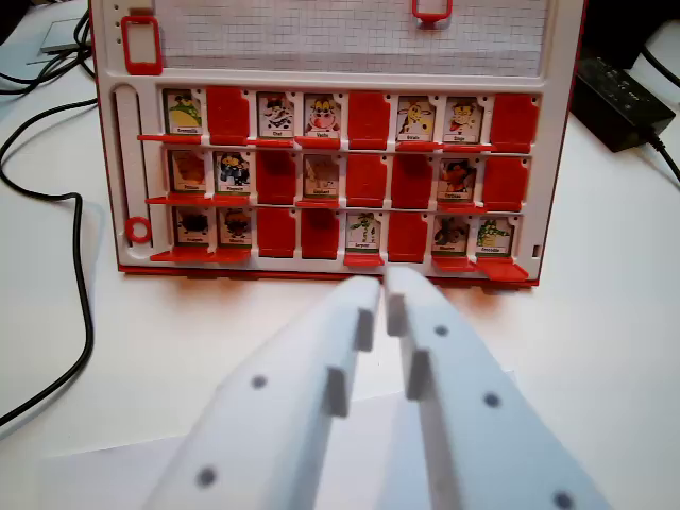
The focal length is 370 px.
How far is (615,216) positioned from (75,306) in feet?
1.40

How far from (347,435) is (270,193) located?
16.4 cm

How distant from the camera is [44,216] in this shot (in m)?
0.32

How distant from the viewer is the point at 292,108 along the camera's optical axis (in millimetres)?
246

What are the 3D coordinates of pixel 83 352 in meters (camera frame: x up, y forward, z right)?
(-0.073, 0.247, -0.175)

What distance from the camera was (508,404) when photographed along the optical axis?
0.06 m

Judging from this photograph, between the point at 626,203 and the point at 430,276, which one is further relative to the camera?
the point at 626,203

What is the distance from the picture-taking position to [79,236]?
0.28 meters

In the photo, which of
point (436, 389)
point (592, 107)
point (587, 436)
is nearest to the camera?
point (436, 389)

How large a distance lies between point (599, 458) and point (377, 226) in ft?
0.62

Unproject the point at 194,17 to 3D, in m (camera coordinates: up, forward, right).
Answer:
(0.145, 0.234, -0.095)

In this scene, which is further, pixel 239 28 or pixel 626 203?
pixel 626 203

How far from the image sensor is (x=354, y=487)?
0.20 metres

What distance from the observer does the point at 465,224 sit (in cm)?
25.7

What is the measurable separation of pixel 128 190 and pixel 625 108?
16.77 inches

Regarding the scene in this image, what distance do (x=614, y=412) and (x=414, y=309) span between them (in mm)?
213

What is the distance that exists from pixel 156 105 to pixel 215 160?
50 mm

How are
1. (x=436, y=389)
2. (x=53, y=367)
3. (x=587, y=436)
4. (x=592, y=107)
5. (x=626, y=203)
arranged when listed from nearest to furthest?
1. (x=436, y=389)
2. (x=587, y=436)
3. (x=53, y=367)
4. (x=626, y=203)
5. (x=592, y=107)

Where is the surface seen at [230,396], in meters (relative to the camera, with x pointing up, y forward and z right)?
(-0.026, 0.063, -0.019)

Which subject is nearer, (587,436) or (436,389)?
(436,389)

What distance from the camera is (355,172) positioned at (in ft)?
0.83

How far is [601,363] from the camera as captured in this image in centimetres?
23.7

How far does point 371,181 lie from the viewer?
0.25 meters
